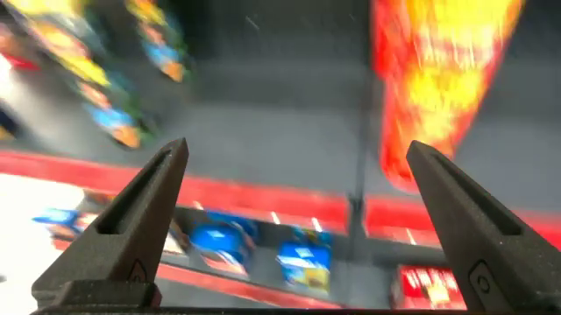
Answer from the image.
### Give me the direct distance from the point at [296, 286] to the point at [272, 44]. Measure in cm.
48.2 centimeters

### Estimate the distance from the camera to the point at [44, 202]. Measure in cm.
46.3 centimeters

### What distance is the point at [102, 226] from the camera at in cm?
7.7 centimeters

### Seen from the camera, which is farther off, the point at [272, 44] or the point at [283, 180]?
the point at [272, 44]

